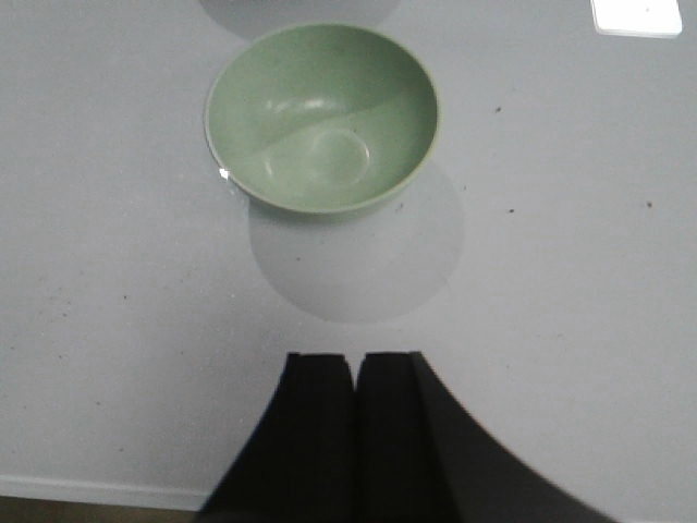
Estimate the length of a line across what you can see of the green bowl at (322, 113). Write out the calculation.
Real size ≈ 13.5 cm
Opposite edges: (206, 118), (437, 118)
Apparent size = 437 - 206 = 231 px
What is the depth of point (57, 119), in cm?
37.4
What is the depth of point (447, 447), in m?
0.080
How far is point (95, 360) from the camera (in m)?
0.309
